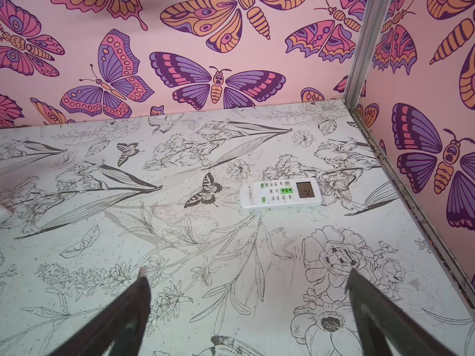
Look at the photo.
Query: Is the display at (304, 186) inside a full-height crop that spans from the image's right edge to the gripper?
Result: yes
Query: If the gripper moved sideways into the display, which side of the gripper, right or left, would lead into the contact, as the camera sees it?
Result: right
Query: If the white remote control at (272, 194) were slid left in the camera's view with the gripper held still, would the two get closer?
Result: yes
